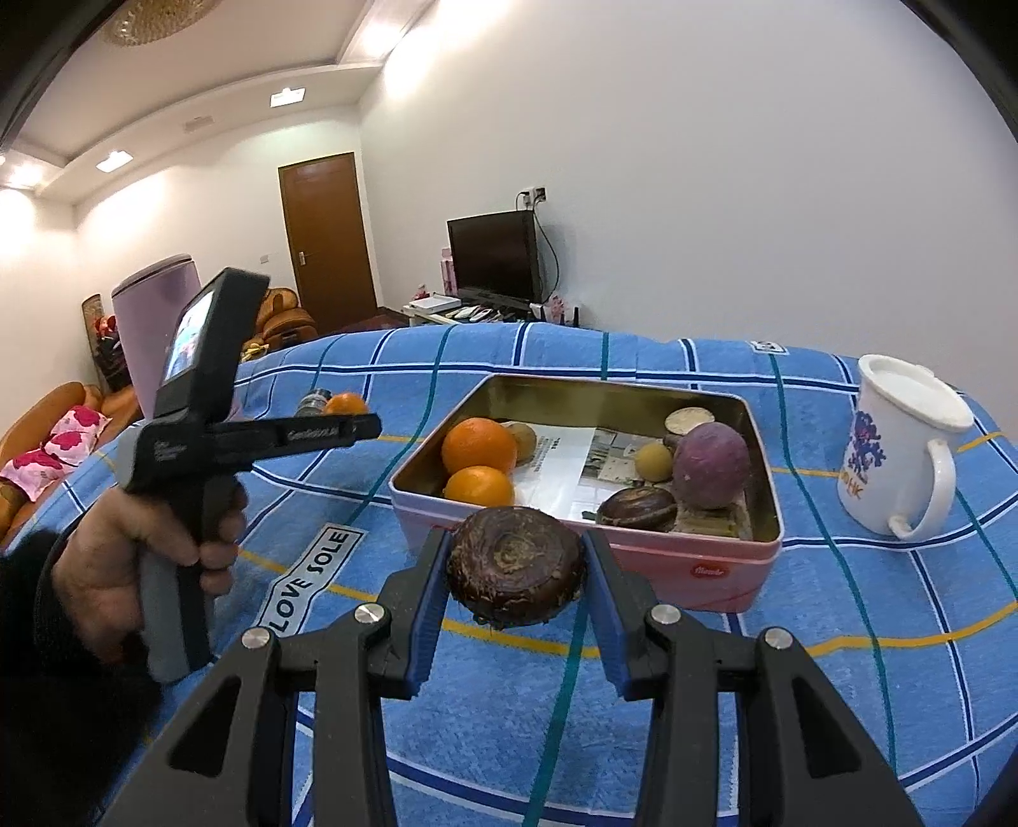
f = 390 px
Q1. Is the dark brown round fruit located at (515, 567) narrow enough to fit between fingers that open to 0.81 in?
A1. No.

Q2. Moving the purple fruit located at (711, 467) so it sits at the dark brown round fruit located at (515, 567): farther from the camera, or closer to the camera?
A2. closer

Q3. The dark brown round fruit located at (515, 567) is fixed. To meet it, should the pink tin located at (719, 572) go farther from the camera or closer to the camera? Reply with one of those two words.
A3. closer

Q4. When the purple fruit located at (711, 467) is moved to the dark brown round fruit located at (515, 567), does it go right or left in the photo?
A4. left

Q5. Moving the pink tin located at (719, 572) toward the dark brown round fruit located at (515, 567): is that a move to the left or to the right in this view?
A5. left

